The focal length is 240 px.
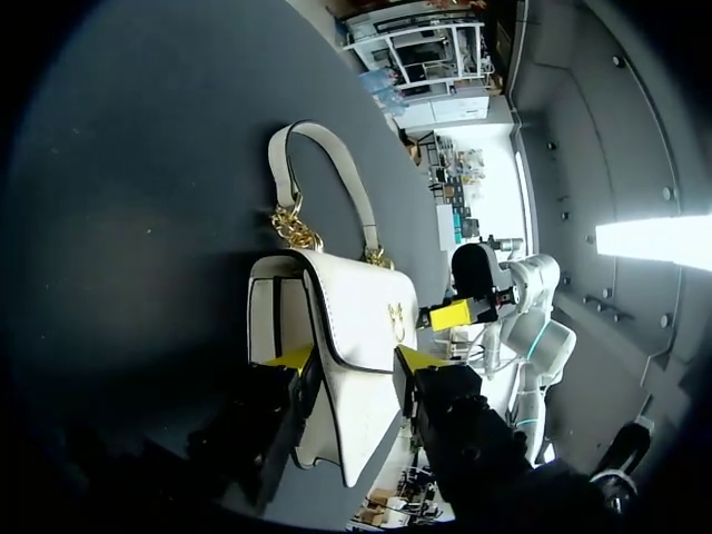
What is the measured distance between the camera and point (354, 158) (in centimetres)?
27.2

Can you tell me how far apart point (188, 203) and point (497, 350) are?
7.515 ft

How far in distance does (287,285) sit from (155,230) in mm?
71

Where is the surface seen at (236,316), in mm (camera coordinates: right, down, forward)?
(-65, 28, 115)

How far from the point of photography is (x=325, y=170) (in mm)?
208

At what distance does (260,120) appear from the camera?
13.0cm

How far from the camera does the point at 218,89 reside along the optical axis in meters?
0.094

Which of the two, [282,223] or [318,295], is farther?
[282,223]

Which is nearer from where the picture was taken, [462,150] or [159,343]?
[159,343]

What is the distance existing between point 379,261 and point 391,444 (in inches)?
14.92

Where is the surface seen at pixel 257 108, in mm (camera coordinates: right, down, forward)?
(-68, -108, 126)

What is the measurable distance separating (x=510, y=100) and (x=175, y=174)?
21.856 feet

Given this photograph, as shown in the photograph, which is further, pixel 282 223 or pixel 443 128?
pixel 443 128

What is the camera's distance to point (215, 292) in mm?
104

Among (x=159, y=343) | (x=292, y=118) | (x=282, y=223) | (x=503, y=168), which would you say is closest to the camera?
(x=159, y=343)

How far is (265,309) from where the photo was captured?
0.379 feet

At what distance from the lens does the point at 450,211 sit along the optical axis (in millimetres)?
1515

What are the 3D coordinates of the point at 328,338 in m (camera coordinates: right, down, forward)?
(-0.012, 0.033, 0.100)

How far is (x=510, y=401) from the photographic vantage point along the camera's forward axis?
14.702 ft

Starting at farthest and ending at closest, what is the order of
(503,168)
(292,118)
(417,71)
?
(503,168) > (417,71) > (292,118)

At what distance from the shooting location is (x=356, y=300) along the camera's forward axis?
130mm

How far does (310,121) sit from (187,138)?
10.1 centimetres

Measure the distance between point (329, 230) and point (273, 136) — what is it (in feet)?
0.328
